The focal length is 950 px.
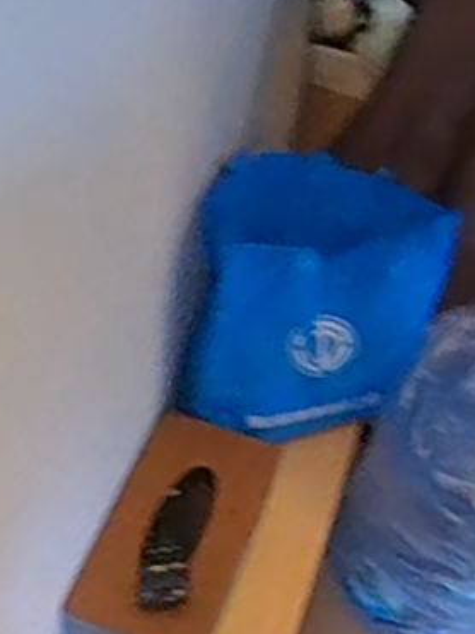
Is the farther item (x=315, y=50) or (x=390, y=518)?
(x=315, y=50)

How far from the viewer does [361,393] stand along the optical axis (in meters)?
0.989

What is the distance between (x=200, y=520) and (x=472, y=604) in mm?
304

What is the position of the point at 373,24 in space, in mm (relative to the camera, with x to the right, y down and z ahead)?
(176, -377, 1260)

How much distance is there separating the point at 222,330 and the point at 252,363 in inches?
1.89

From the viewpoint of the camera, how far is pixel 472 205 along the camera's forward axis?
4.110ft

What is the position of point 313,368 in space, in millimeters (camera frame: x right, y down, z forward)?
(77, 52, 962)

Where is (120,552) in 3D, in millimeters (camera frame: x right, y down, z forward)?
(-109, 221, 880)

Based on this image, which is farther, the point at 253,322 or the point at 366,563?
the point at 366,563

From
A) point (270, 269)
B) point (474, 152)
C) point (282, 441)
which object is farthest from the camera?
point (474, 152)

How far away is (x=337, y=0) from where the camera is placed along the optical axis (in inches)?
48.39

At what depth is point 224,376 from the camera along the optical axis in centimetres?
95.3

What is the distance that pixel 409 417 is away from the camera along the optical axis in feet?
3.023

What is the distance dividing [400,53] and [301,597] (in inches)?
23.59

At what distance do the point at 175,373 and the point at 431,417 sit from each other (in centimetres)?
25.1

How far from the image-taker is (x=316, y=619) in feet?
3.574

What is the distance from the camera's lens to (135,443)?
0.915 meters

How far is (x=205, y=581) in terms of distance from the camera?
35.51 inches

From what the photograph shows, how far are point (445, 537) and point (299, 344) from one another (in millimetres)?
232

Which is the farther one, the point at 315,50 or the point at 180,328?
the point at 315,50

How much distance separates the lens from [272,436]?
100.0 cm

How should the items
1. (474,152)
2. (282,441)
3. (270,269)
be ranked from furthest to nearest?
(474,152), (282,441), (270,269)

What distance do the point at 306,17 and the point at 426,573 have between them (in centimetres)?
65.1
